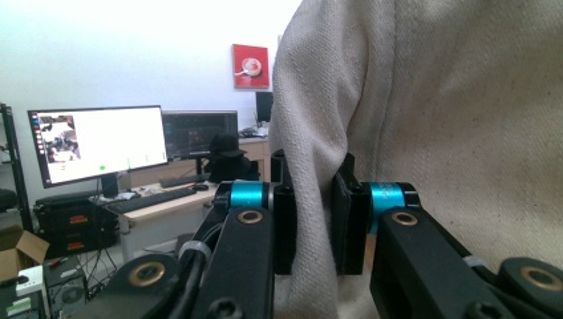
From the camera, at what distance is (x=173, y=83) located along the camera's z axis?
118.93 inches

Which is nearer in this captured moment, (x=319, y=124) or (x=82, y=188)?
(x=319, y=124)

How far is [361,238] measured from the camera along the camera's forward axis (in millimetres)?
83

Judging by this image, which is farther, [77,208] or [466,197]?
[77,208]

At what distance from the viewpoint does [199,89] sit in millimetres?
3190

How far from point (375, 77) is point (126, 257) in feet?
6.438

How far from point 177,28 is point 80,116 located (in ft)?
6.393

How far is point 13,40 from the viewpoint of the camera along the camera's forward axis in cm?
228.5

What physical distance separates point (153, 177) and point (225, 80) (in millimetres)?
1493

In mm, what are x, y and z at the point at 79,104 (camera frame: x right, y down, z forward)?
(-1812, -493, 2556)

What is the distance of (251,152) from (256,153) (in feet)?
0.219

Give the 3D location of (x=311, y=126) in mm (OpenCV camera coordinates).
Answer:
(10, -11, 98)

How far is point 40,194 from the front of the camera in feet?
8.037

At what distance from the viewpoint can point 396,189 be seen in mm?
86

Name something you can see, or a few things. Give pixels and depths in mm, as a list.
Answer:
- cloth (312,219): 85 mm

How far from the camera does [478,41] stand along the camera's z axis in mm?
115

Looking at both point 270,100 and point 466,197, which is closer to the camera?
point 466,197

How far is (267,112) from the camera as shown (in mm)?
3562
